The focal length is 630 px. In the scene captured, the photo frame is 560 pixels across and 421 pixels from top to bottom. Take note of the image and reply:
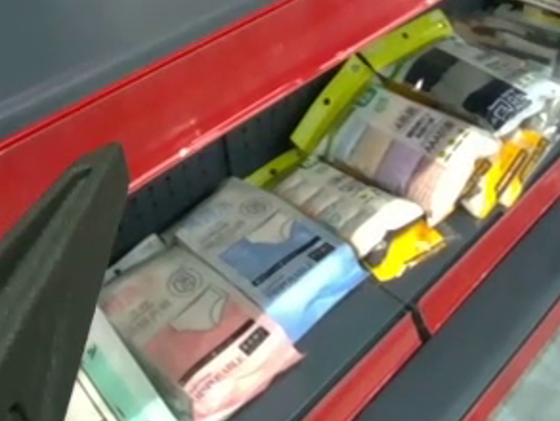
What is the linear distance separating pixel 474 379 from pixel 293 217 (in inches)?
19.88

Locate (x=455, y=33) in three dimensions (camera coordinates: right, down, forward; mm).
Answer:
(272, -273, 947)

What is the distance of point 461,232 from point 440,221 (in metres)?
0.031

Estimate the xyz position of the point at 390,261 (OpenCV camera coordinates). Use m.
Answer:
(0.126, 0.058, 0.706)

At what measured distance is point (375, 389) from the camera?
0.652 metres

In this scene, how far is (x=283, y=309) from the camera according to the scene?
63.4 cm

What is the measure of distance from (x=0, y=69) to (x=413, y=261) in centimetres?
54.6

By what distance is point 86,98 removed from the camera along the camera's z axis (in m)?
0.238

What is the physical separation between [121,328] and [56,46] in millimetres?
428

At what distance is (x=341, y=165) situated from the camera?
2.671 feet

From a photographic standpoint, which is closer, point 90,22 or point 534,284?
point 90,22

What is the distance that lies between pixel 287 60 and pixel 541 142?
0.566 metres

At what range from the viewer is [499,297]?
1111 mm

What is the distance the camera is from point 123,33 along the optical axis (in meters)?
0.257

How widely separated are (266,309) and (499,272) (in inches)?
26.01

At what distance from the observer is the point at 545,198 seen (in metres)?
0.793

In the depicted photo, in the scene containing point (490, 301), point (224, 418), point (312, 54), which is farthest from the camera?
point (490, 301)

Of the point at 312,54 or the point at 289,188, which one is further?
the point at 289,188

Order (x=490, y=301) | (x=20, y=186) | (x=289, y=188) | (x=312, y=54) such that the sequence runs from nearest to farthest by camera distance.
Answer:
(x=20, y=186) < (x=312, y=54) < (x=289, y=188) < (x=490, y=301)

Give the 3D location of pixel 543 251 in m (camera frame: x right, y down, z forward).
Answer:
(0.505, 0.080, 1.172)

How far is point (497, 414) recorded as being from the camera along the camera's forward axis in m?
1.111

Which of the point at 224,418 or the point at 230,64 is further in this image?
the point at 224,418

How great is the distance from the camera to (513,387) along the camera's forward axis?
1.055m
